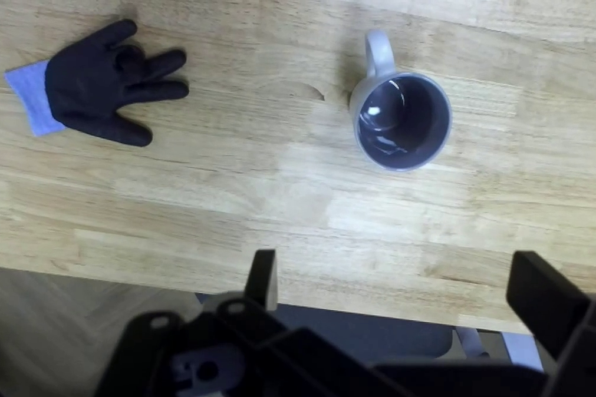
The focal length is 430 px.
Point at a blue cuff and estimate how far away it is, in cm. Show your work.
Position in the image: (35, 96)
Opposite edges: (25, 66), (44, 134)
Size in pixels = sqrt((44 - 25)^2 + (134 - 66)^2) = 71 px
True size: about 7.3 cm
Distance = focal length * true size / size in pixels = 430 * 7.3 / 71 = 44.2 cm
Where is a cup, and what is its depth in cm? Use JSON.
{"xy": [405, 127], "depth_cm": 47.5}
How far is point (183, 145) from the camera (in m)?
0.504
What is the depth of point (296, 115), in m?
0.493
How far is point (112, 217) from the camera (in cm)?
53.7
